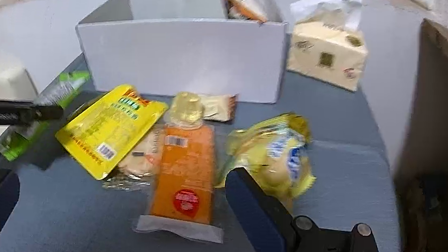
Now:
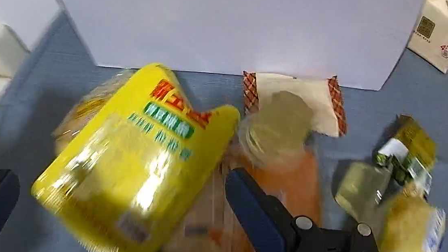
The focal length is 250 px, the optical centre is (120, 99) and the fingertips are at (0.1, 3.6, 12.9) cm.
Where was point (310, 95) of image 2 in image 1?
[212, 101]
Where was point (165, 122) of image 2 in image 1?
[126, 103]
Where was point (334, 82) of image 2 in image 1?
[235, 97]
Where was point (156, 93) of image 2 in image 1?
[126, 94]
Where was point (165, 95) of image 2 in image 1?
[129, 93]
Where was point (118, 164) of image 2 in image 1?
[101, 122]
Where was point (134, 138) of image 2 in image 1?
[111, 111]
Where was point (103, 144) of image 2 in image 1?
[95, 115]
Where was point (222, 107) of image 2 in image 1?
[159, 102]
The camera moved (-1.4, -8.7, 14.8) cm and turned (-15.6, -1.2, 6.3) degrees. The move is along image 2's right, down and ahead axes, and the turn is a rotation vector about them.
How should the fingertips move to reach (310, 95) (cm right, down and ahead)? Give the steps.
Same point in image 1: (212, 101)
Lens distortion: too large to triangulate
Depth ≈ 13.6 cm
Right of the camera ≈ 13.2 cm
Down from the camera ≈ -0.2 cm
From the fingertips = (right, down, depth) − fingertips = (13.2, -0.2, 13.6) − (0.1, 3.6, 12.9) = (13.1, -3.8, 0.7) cm
Between the fingers? no
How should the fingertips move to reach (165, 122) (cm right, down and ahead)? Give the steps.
Same point in image 1: (126, 103)
Lens distortion: small
Corrected for the turn = (126, 103) rotated by (15.6, 1.2, -6.3) degrees = (128, 33)
Parallax in y = 33 − 122 = -89 px
Pixels from centre = 33 − 99 = -66 px
Depth = (focal length × move down − pixels from centre × move ahead) ÷ parallax = (250 × (-8.7) − (-66) × 14.8) ÷ (-89) = (-2175 − (-976.8)) ÷ (-89) = -1198.2 ÷ (-89) = 13.5 cm
Right of the camera = (x − centre x) × depth ÷ focal length = (165 − 120) × 13.5 ÷ 250 = 2.4 cm
Down from the camera = (y − centre y) × depth ÷ focal length = (122 − 99) × 13.5 ÷ 250 = 1.2 cm
From the fingertips = (right, down, depth) − fingertips = (2.4, 1.2, 13.5) − (0.1, 3.6, 12.9) = (2.3, -2.4, 0.6) cm
Between the fingers? no
